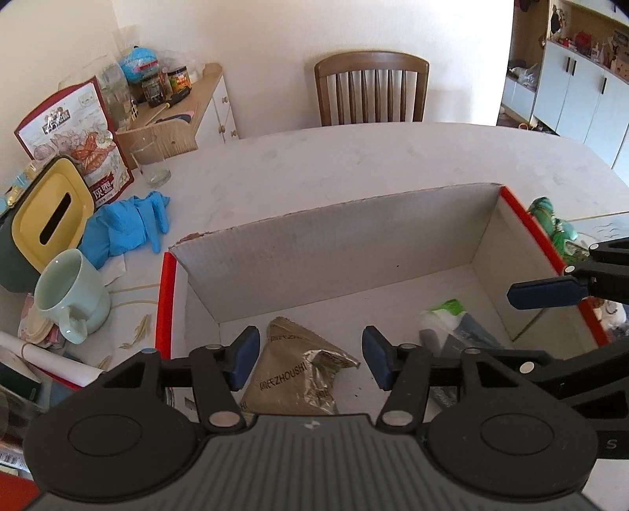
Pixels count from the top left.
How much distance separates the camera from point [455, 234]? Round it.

24 cm

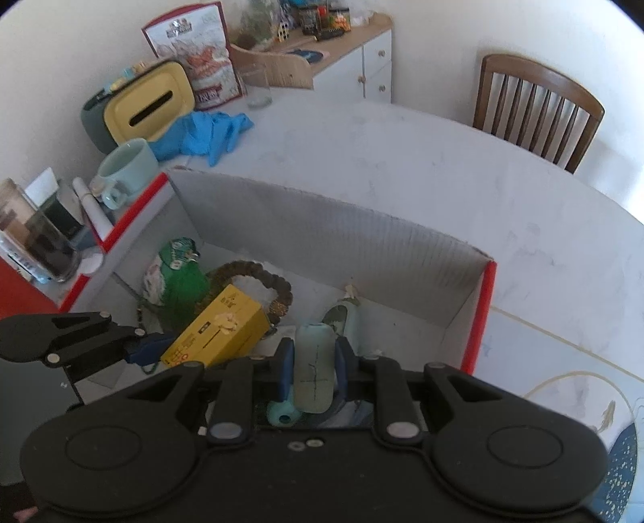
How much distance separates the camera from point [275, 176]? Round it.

37 cm

